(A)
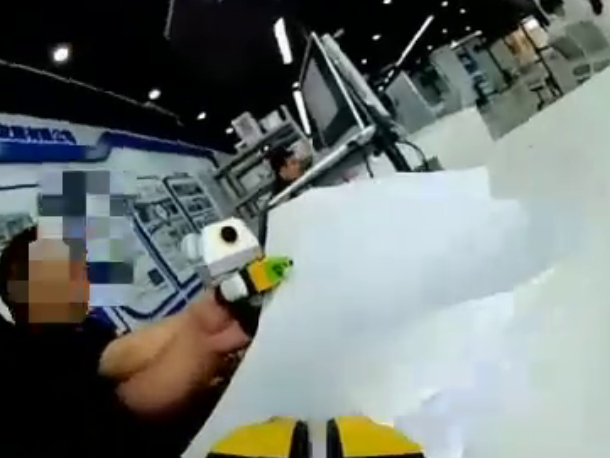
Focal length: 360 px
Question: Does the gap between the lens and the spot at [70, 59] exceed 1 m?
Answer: yes

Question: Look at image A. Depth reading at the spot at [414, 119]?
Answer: 3.74 m

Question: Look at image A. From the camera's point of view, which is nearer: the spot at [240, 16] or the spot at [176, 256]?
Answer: the spot at [240, 16]

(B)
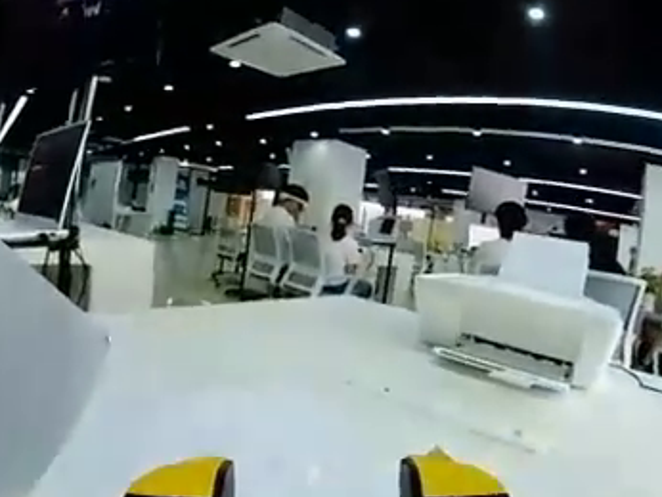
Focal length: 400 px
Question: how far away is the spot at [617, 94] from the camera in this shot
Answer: 3.08 m

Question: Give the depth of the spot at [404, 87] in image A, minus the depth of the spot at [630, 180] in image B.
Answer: -1.12 m

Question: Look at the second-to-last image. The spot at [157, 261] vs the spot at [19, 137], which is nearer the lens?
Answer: the spot at [19, 137]

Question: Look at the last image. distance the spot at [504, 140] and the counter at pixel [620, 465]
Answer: 5.47 m

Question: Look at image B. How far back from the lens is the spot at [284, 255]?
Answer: 3.57 m

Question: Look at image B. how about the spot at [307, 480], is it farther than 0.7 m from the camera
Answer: no

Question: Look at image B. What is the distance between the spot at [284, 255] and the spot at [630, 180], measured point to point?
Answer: 5.07 m

